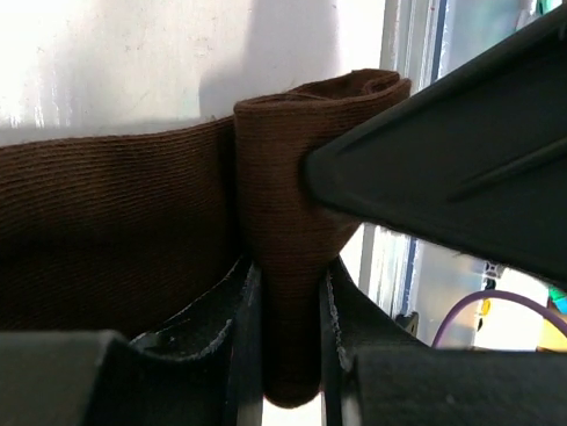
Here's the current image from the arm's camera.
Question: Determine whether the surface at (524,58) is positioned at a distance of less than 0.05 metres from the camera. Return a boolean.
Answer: false

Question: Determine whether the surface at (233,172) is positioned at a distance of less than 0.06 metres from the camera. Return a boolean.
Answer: false

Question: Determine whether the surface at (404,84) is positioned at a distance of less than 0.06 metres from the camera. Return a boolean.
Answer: false

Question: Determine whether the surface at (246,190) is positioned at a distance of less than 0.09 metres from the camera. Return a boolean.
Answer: false

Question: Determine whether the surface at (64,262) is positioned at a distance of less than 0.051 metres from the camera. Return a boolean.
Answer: false

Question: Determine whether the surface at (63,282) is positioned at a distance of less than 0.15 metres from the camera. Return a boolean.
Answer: true

